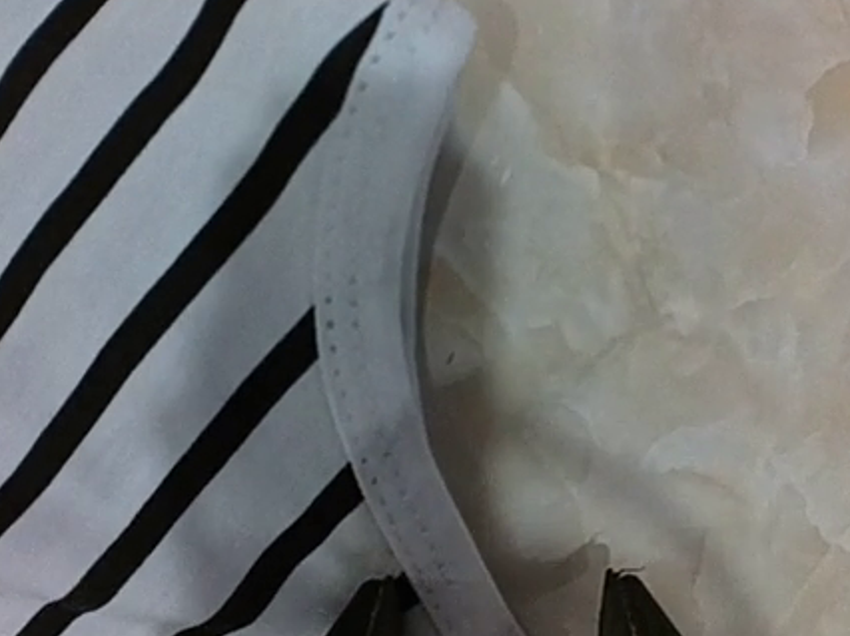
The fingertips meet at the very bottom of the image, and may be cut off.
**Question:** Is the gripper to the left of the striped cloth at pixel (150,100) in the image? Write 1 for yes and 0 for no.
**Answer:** 0

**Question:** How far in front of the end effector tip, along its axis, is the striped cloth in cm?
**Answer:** 1.6

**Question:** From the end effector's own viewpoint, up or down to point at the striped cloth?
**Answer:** up

